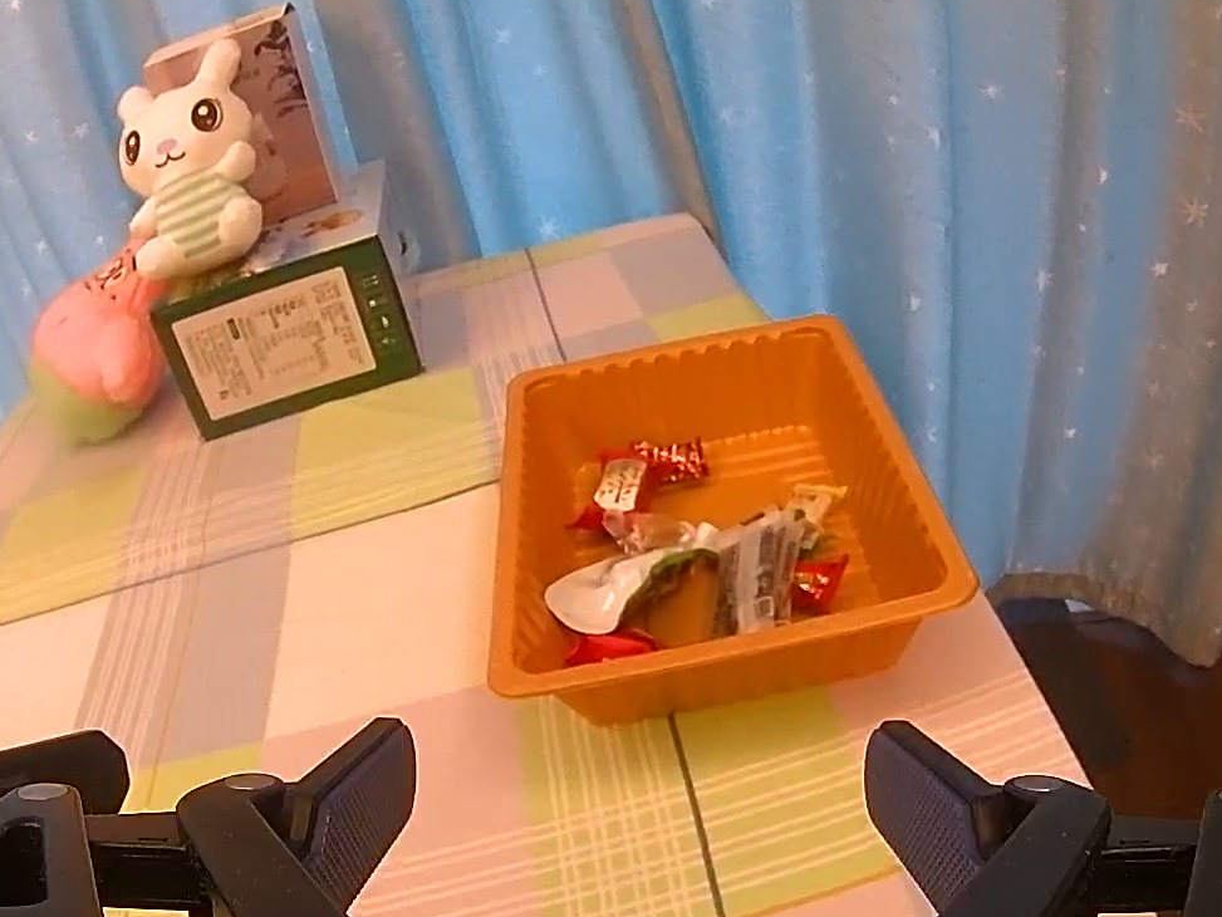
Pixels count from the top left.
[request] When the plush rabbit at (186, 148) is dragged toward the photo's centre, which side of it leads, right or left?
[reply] Right.
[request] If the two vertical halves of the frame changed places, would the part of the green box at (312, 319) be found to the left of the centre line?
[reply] No.
